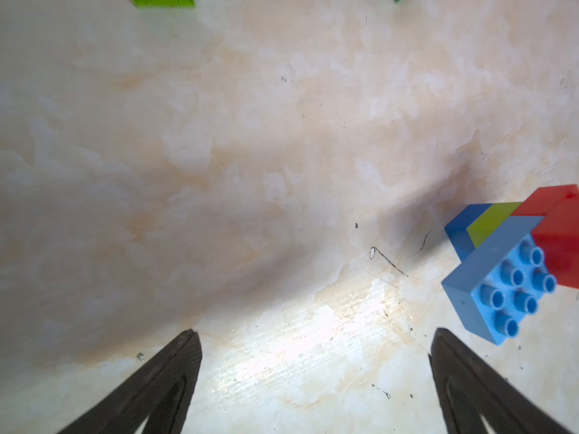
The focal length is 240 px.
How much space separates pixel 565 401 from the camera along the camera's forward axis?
0.639 ft

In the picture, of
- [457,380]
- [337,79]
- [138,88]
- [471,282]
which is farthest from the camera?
[337,79]

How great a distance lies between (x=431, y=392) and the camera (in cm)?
17.1

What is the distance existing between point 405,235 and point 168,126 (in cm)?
16.4

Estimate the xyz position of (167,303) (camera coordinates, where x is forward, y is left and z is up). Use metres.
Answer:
(0.140, 0.065, -0.044)

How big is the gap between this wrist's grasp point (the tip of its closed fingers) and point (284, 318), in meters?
0.058

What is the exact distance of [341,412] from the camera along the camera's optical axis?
0.519ft

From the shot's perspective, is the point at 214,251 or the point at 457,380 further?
the point at 214,251

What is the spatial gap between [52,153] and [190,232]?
0.074 m

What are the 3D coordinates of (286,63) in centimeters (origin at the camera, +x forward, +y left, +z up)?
(15.2, 0.2, 9.2)

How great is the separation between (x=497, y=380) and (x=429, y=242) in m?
0.119

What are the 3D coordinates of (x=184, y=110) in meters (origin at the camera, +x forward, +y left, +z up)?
(0.142, 0.059, 0.057)

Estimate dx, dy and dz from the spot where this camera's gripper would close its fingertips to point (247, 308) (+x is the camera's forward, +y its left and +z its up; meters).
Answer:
(0.051, 0.033, -0.003)

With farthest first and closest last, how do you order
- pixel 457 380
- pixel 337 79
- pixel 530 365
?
pixel 530 365
pixel 337 79
pixel 457 380

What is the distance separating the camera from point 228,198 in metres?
0.146

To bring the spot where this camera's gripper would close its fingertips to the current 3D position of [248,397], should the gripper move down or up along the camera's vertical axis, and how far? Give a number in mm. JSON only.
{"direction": "down", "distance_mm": 51}

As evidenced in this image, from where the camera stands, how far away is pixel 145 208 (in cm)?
13.8

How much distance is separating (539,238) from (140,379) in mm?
177

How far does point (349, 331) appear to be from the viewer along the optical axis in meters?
0.159

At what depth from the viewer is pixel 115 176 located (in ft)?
0.446

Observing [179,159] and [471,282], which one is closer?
[471,282]

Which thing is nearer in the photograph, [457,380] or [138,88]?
[457,380]

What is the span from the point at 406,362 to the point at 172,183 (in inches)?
7.37

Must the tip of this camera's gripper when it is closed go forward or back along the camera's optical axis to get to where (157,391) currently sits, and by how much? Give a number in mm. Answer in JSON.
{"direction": "back", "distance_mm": 19}

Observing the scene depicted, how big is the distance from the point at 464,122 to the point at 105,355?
0.272 m

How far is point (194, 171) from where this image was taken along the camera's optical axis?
0.468 ft

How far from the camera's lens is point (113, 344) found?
136 mm
